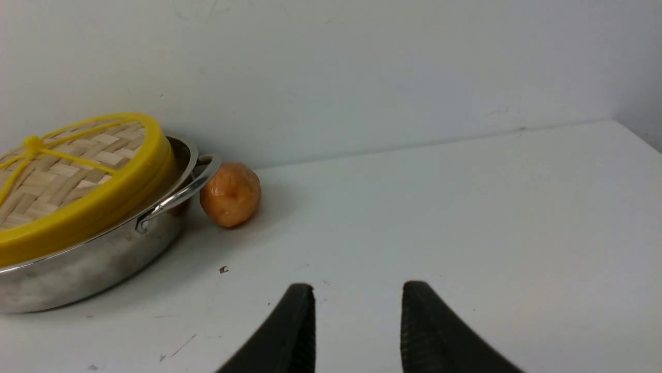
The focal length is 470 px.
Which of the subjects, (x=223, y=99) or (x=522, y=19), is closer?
(x=522, y=19)

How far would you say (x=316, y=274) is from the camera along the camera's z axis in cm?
40.3

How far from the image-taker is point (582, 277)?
35.0cm

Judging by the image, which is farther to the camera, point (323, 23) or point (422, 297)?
point (323, 23)

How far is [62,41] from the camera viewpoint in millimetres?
525

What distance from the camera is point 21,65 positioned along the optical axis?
1.770ft

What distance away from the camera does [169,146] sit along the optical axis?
19.14 inches

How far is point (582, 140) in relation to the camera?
20.70 inches

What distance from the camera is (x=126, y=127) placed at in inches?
19.73

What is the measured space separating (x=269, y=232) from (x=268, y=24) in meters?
0.229

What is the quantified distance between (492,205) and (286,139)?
0.268 metres

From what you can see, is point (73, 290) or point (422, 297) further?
point (73, 290)

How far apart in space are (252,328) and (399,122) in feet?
1.047

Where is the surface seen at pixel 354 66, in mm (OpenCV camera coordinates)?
(16, -147, 537)

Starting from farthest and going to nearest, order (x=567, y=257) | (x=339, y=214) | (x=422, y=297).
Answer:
(x=339, y=214)
(x=567, y=257)
(x=422, y=297)

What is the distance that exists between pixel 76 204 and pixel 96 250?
4.1 centimetres

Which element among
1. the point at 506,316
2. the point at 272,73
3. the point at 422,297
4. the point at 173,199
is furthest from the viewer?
the point at 272,73

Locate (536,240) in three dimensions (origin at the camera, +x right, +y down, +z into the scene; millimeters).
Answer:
(164, 38, 395)

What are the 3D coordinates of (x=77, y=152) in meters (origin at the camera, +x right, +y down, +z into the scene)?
(-0.265, -0.043, 0.473)

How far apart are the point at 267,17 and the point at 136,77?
17.2cm

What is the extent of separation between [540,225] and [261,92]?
1.112ft

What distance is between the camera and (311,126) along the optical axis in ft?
1.902

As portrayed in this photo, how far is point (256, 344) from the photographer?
0.283 ft
